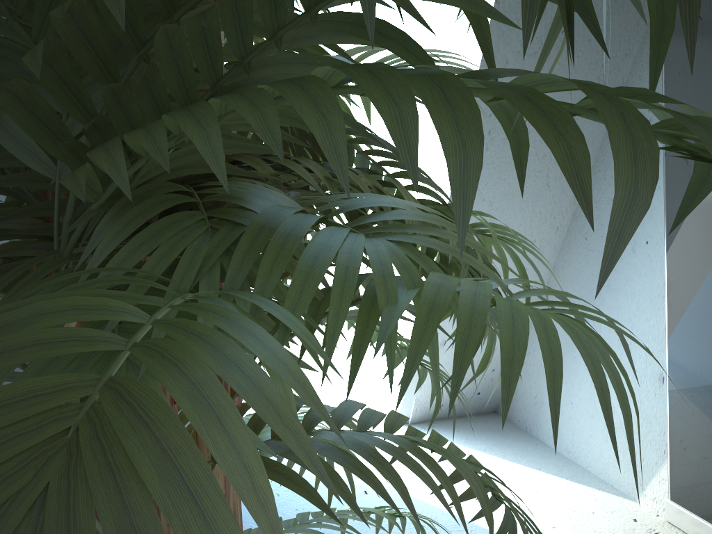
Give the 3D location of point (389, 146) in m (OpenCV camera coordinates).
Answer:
(0.03, -0.10, 0.53)

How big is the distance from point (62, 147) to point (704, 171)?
0.27m

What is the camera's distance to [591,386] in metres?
1.93

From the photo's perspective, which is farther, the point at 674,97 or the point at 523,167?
the point at 674,97

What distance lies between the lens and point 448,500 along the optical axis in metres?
1.81

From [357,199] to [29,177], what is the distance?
22 centimetres

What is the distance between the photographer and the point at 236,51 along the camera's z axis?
0.27 metres

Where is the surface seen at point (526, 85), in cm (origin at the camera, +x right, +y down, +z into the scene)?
(6, -6, 21)

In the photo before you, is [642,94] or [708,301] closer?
[642,94]

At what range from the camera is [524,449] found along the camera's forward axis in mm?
2183

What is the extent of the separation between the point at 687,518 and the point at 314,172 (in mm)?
1528

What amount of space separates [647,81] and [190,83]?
5.27 ft

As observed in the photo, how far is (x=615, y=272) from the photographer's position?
70.0 inches

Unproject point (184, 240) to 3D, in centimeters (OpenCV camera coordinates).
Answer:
(-8, -1, 30)

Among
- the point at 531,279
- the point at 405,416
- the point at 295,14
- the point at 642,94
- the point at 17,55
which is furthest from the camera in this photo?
the point at 531,279

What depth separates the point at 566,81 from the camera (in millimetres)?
192

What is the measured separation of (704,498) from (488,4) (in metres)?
1.62

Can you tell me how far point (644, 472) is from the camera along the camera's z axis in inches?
67.5

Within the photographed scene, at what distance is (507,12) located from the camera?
58.5 inches

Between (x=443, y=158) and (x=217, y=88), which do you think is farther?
(x=443, y=158)

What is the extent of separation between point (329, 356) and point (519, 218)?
1760 mm

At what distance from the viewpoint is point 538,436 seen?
228cm

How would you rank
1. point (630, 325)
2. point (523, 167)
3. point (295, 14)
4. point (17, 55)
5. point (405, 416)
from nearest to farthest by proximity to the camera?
point (523, 167)
point (295, 14)
point (17, 55)
point (405, 416)
point (630, 325)
